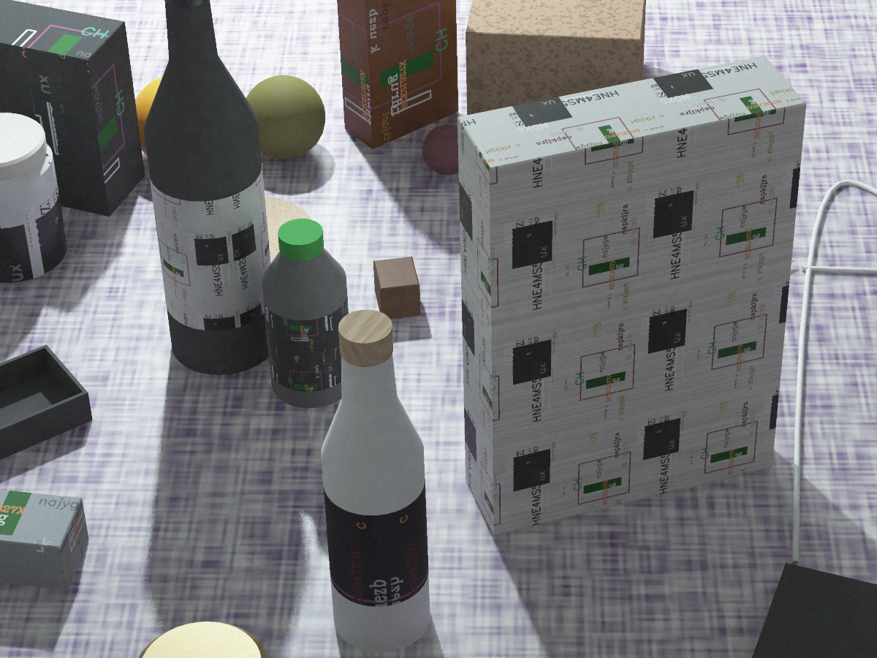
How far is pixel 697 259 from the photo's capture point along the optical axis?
133.4 centimetres

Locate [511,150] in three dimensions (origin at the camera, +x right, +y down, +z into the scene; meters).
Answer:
(0.042, -0.102, 1.257)

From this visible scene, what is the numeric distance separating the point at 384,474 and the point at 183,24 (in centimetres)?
34.1

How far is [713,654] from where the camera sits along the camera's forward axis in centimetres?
133.8

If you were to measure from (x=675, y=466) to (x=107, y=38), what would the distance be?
0.546m

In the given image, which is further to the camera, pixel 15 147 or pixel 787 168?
pixel 15 147

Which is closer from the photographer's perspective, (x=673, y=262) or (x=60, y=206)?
(x=673, y=262)

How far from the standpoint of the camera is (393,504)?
127.2 centimetres

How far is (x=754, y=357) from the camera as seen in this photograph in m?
1.400

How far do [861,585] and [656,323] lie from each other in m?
0.202

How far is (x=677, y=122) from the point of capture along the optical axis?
4.183 feet

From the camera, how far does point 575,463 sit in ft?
4.614

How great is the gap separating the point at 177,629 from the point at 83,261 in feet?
1.691

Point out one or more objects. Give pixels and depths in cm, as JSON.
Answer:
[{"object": "bottle", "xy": [304, 316], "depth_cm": 147.6}, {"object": "block", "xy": [397, 287], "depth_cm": 158.4}]

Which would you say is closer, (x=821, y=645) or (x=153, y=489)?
(x=821, y=645)

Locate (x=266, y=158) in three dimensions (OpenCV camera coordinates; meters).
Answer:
(-0.138, -0.137, 1.768)

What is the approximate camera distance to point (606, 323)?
134.2 centimetres

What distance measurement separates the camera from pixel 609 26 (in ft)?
5.720
